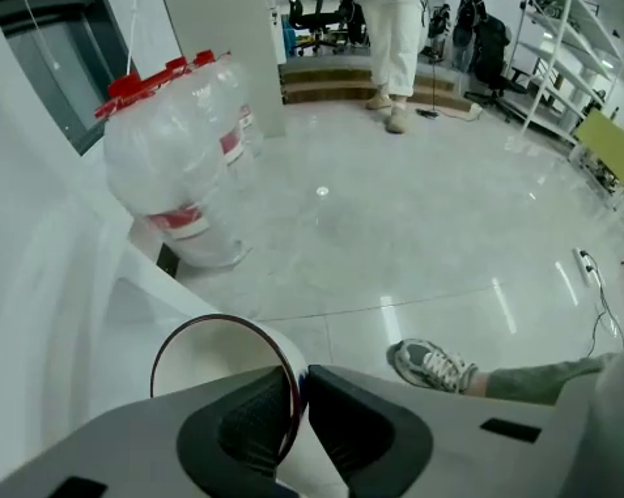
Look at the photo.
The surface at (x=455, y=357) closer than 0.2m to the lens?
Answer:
no
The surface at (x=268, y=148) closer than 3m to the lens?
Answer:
yes
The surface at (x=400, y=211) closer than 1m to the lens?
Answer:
yes
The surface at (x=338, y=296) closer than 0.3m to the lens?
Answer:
no
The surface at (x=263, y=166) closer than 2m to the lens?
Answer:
yes
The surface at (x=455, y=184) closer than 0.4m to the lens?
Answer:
no
